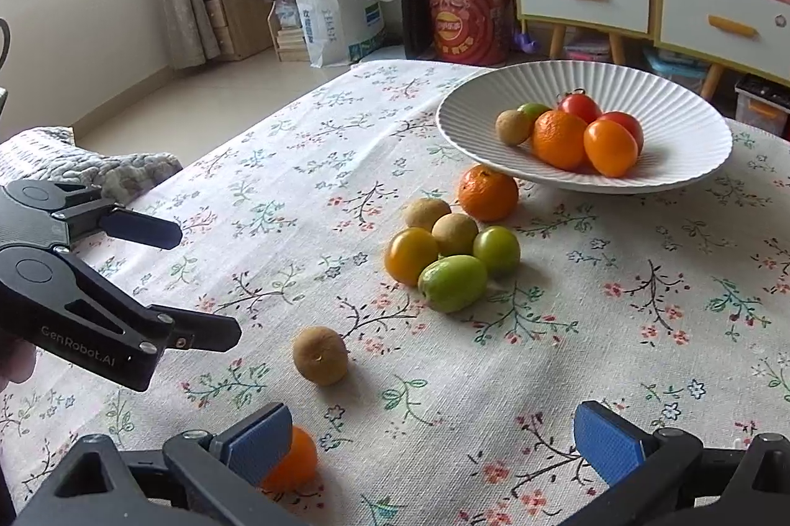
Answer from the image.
Prompt: Pulling the white ribbed plate at (686, 139) to centre it in the picture: is the trailing edge its right or left side?
Response: Right

Prompt: If this photo were flipped top-to-bottom, would the brown fruit at (317, 349) be to the right or left of the green fruit at (452, 282)?
Response: Left

Prompt: If the brown fruit at (317, 349) and the green fruit at (452, 282) were packed in a box in reverse order from how the photo shows them, which side would the green fruit at (452, 282) be on, right or left?
Response: Left

